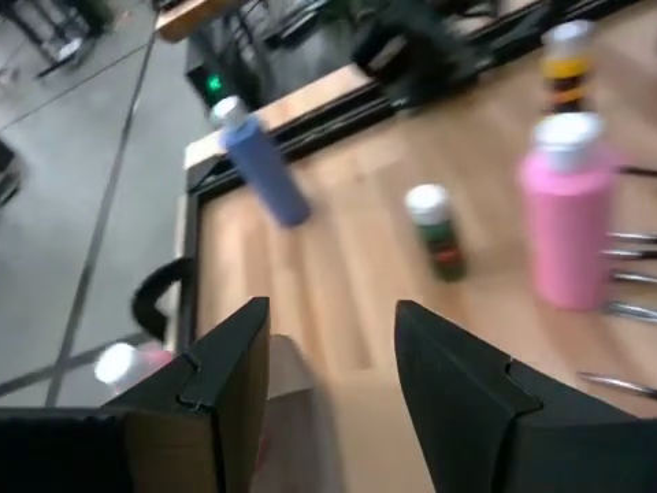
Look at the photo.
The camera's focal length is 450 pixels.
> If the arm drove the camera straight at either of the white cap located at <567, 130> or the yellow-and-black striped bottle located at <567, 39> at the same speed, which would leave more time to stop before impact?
the yellow-and-black striped bottle
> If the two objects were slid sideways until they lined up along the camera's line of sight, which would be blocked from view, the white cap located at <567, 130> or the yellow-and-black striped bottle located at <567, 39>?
the yellow-and-black striped bottle
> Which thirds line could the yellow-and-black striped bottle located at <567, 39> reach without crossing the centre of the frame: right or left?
right
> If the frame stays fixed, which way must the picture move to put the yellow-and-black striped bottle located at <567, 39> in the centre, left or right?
left
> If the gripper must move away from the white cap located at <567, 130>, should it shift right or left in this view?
left
